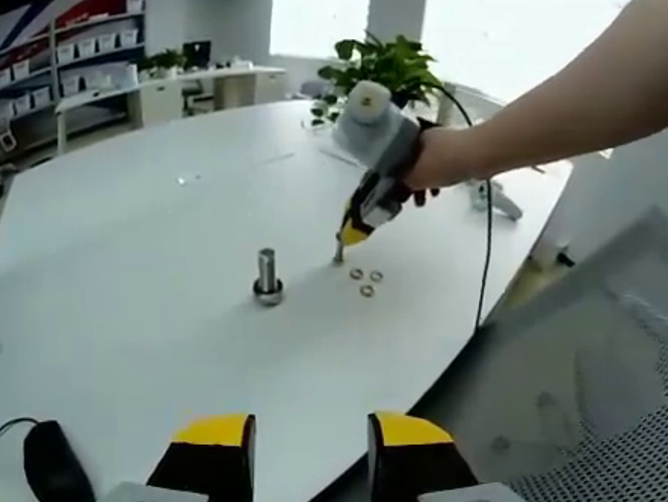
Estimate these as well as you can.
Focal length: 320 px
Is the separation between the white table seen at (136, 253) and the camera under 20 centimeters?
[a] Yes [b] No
b
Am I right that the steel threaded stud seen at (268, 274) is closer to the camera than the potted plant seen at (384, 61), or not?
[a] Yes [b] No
a
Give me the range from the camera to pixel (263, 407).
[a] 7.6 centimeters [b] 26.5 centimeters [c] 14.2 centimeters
b
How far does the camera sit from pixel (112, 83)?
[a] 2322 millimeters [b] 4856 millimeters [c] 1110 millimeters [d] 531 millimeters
a
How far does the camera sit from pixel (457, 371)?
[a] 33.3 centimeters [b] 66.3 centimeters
a
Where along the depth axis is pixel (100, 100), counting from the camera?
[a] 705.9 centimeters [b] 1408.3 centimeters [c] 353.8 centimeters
c
